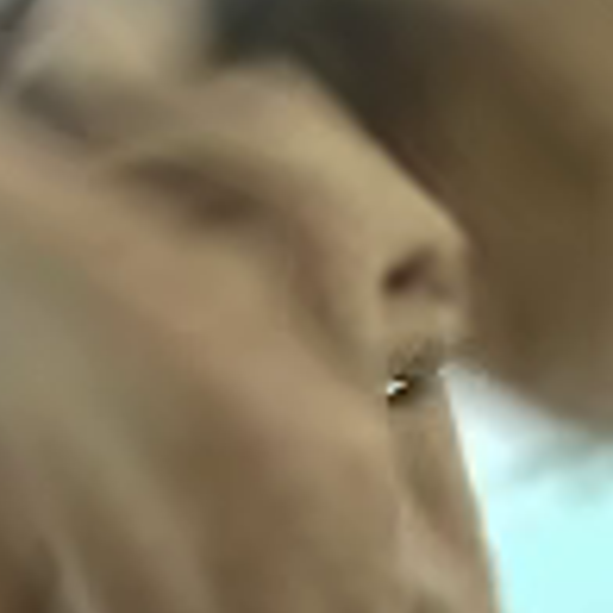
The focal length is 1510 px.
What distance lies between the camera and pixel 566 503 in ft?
2.021

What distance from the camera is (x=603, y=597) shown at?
61.0 cm

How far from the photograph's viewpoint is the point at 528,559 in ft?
1.972

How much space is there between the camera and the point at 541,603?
0.597 metres
